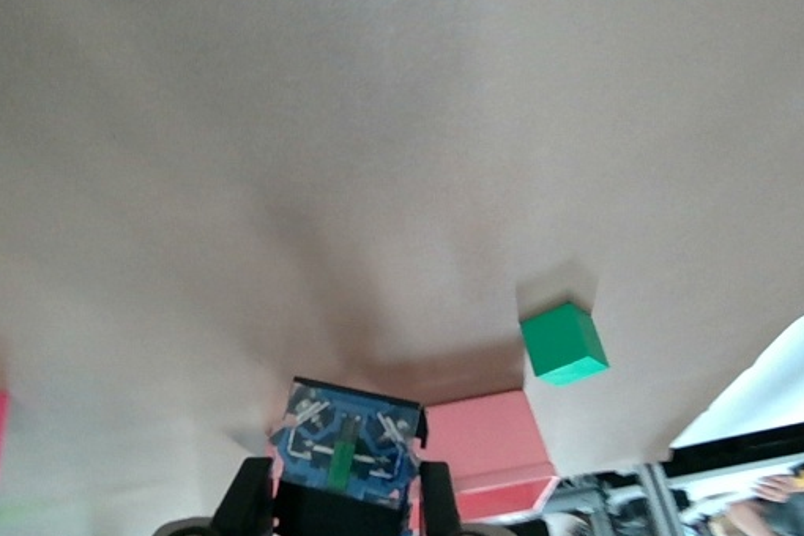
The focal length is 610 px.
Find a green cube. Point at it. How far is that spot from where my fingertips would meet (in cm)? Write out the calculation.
Where the fingertips would meet: pixel (345, 516), depth ~ 16.4 cm
Green cube: pixel (562, 338), depth ~ 49.9 cm
Forward = object depth - fingertip depth = 49.9 - 16.4 = 33.5 cm
Right of the fingertips ~ 15.6 cm
Down from the fingertips ~ -1.9 cm
Total distance = sqrt(forward**2 + right**2 + down**2) = sqrt(33.5**2 + 15.6**2 + (-1.9)**2) = 37.0 cm
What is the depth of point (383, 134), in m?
0.301
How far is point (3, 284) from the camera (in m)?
0.358
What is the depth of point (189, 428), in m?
0.621
